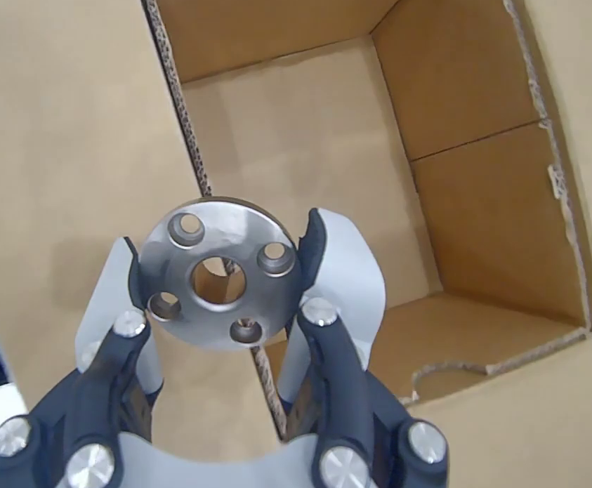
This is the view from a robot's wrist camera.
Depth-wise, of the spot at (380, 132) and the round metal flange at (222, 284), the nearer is the round metal flange at (222, 284).
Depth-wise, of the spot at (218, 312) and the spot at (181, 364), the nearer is the spot at (218, 312).
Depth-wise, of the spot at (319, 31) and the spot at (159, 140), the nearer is the spot at (159, 140).
